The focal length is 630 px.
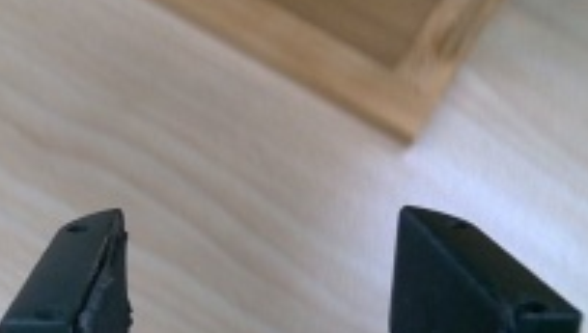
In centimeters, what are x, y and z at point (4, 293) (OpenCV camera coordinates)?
(-10.2, 4.5, 20.9)

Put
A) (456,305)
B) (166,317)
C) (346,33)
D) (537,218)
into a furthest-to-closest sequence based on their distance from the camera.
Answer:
(346,33)
(537,218)
(166,317)
(456,305)

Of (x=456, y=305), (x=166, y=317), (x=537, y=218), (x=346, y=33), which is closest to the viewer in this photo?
(x=456, y=305)

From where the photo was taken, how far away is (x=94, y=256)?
0.084 m

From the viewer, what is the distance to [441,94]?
257 mm

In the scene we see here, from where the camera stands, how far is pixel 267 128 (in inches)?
9.66

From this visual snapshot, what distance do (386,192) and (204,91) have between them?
80 millimetres

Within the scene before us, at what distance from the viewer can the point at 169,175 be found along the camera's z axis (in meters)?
0.233

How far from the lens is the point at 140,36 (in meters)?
0.254

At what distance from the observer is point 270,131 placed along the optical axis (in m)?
0.245

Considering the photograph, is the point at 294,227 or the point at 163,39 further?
the point at 163,39

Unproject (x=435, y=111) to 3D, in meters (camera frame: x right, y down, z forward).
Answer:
(0.054, -0.021, 0.257)

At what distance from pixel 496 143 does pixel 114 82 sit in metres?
0.150

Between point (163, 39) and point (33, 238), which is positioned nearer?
point (33, 238)

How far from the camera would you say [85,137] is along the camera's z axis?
23.5cm

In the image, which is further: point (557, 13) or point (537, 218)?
point (557, 13)

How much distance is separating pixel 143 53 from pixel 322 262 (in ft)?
0.359

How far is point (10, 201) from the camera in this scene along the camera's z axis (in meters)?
0.222

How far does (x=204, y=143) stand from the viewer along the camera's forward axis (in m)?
0.240

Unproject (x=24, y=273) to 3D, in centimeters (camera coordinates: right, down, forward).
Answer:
(-9.6, 3.8, 21.2)

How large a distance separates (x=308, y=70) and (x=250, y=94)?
2.5 cm

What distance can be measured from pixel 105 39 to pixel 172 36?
0.089 ft

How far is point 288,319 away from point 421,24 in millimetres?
135
